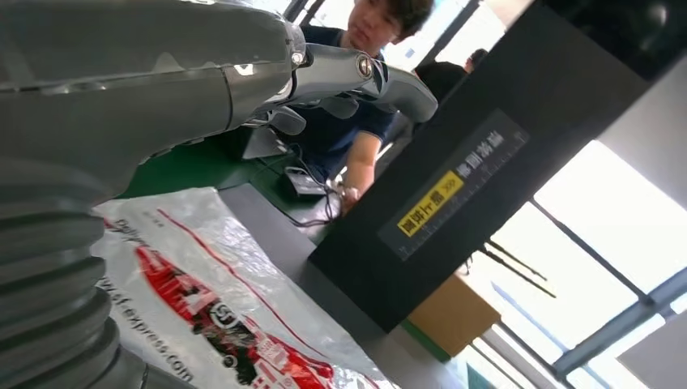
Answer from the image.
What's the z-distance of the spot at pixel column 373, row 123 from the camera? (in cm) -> 105.4
